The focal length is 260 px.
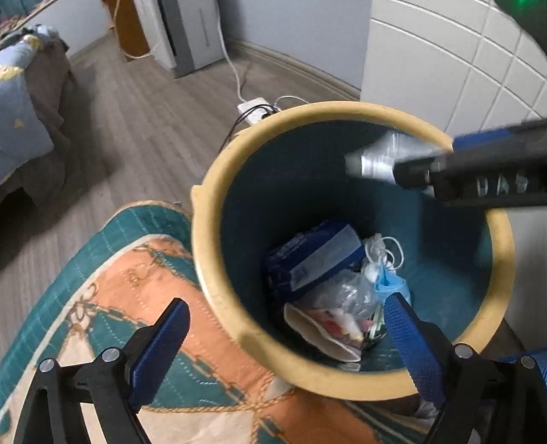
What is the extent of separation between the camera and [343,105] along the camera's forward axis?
0.784 feet

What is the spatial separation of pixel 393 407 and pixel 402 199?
309 millimetres

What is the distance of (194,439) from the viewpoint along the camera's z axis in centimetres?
12.4

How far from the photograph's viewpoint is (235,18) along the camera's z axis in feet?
2.55

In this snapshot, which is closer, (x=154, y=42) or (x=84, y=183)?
(x=84, y=183)

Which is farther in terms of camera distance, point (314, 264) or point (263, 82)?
point (263, 82)

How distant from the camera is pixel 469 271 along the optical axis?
7.19 inches

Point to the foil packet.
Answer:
(373,156)

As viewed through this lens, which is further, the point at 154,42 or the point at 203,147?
the point at 154,42

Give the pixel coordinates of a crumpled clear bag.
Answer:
(343, 296)

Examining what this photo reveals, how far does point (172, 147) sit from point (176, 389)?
618 millimetres

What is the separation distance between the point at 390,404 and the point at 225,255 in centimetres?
33.9

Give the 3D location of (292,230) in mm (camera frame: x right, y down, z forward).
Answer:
(25, 11, 348)

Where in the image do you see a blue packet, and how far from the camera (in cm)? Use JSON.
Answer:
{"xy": [313, 258], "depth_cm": 33.8}

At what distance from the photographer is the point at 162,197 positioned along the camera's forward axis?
1.807 feet

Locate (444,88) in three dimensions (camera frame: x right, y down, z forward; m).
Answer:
(0.223, -0.180, 0.257)

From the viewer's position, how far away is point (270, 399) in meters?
0.14

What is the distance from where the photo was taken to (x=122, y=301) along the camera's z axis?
0.18m

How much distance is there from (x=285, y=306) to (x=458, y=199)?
226 mm

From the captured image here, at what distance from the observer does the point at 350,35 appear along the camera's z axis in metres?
0.48
